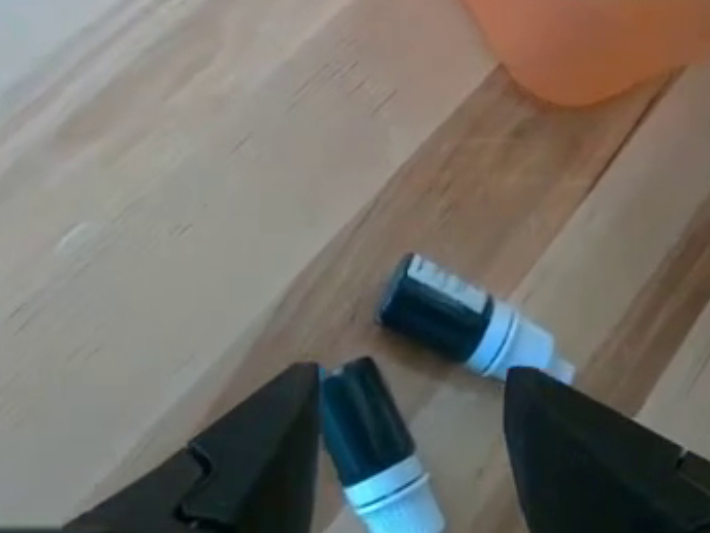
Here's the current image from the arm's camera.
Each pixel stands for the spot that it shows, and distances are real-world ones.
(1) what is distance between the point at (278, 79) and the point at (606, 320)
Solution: 12.0 centimetres
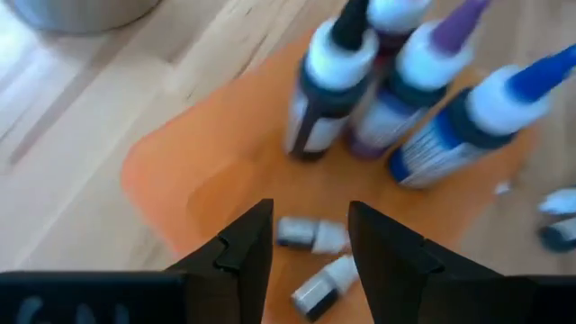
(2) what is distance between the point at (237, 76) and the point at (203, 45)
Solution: 4.3 centimetres
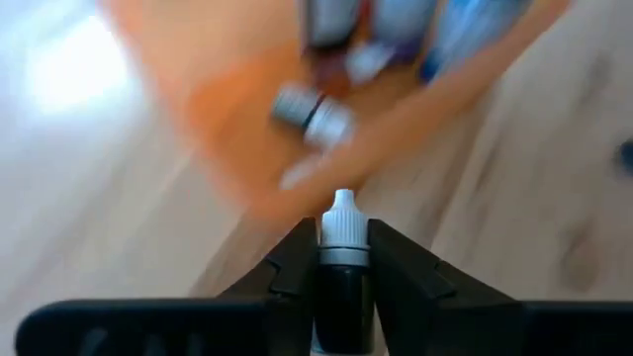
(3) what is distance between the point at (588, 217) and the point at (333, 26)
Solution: 17.3 centimetres
